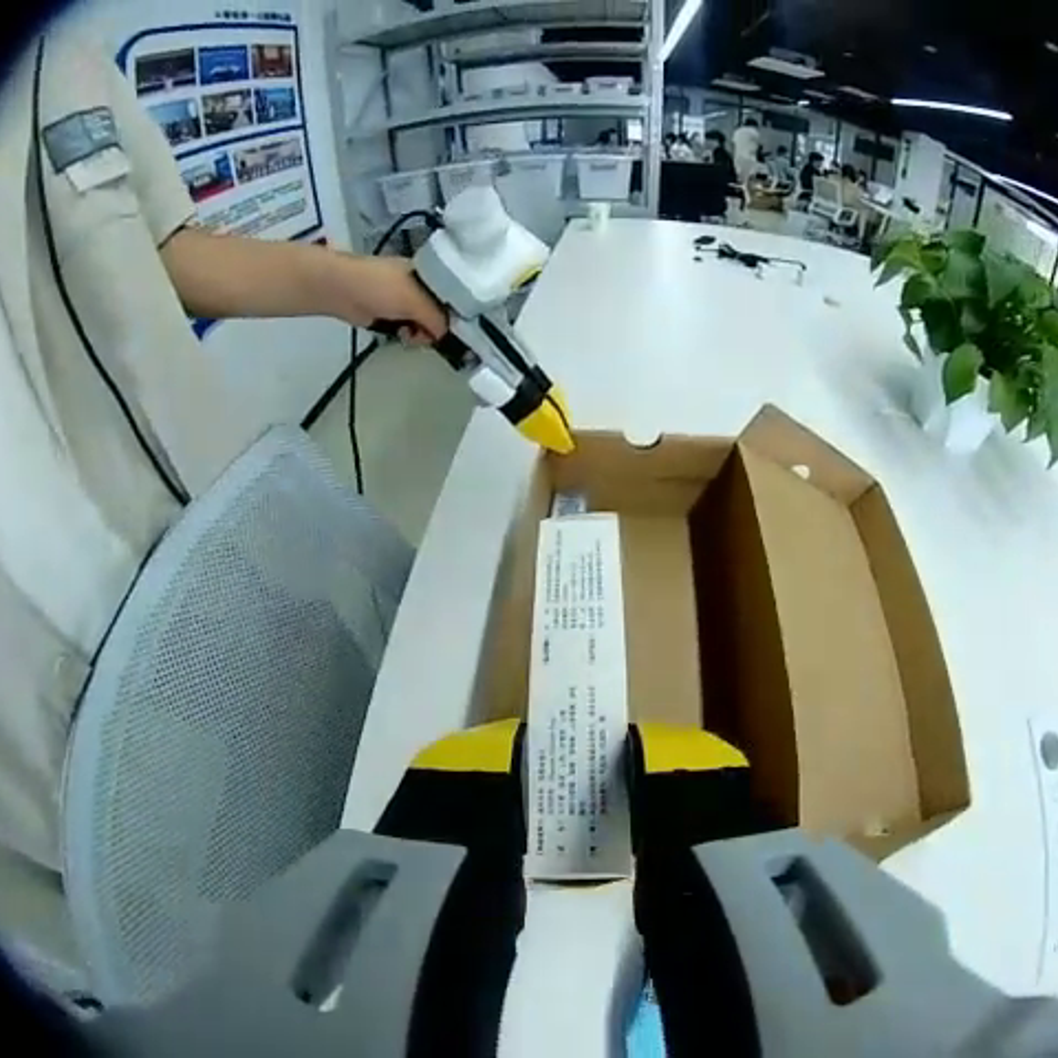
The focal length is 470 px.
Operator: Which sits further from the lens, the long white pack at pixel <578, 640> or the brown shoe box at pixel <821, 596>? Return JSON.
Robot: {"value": "brown shoe box"}
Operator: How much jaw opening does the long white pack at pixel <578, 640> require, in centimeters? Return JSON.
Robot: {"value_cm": 2.7}
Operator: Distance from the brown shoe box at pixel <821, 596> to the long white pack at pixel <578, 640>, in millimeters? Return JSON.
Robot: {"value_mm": 219}
